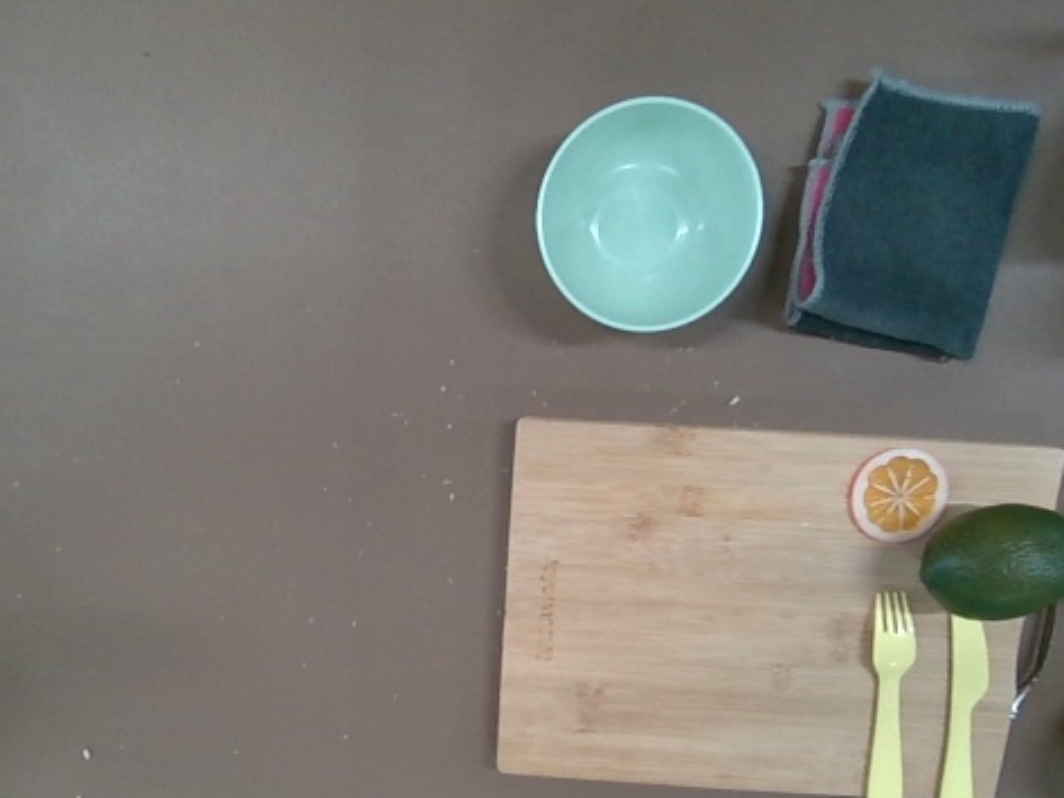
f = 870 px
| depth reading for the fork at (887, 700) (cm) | 55 |
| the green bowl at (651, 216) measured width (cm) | 12 |
